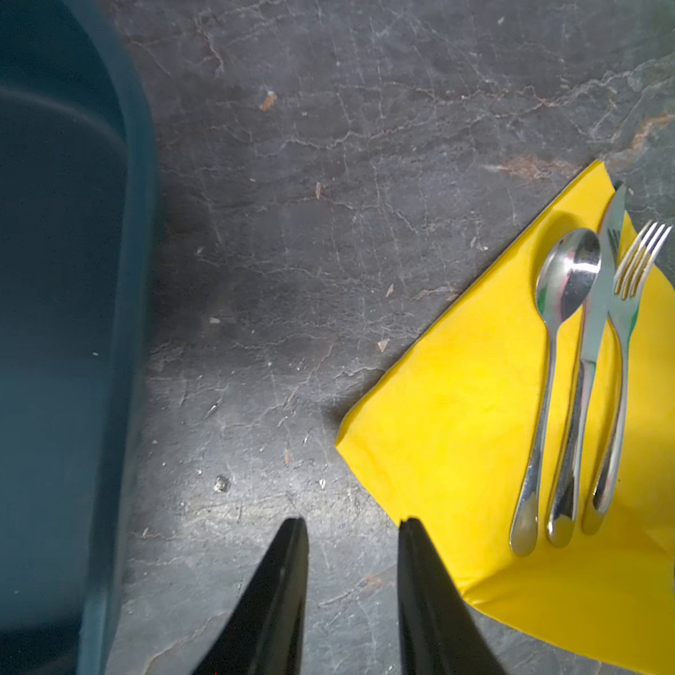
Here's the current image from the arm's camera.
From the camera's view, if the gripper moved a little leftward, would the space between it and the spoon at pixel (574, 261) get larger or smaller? larger
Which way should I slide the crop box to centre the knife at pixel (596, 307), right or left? right
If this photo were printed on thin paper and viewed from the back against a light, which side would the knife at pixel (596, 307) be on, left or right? left
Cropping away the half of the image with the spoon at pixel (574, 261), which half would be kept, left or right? left
